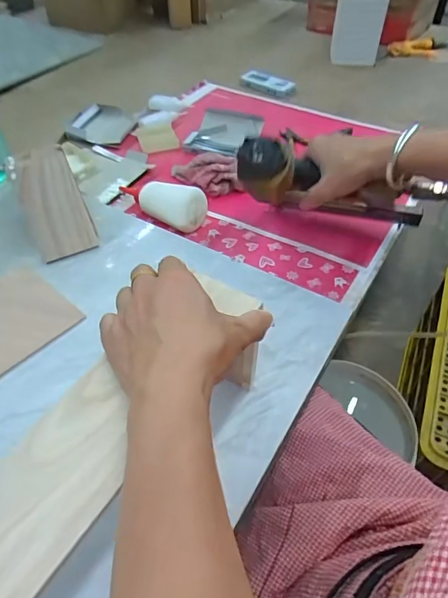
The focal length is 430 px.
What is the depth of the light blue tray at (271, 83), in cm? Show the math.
Opposite edges: (241, 75), (293, 93)
Actual size ~ 12.8 cm
Size in the image = sqrt((293 - 241)**2 + (93 - 75)**2) = 55 px
Depth = focal length * actual size / size in the image = 430 * 12.8 / 55 = 100.1 cm
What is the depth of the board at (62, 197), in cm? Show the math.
Opposite edges: (33, 151), (74, 255)
Actual size ~ 14.9 cm
Size in the image = sqrt((74 - 33)**2 + (255 - 151)**2) = 112 px
Depth = focal length * actual size / size in the image = 430 * 14.9 / 112 = 57.2 cm
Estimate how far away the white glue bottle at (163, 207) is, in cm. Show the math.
Opposite edges: (120, 187), (199, 227)
Actual size ~ 13.7 cm
Size in the image = sqrt((199 - 120)**2 + (227 - 187)**2) = 89 px
Depth = focal length * actual size / size in the image = 430 * 13.7 / 89 = 66.2 cm
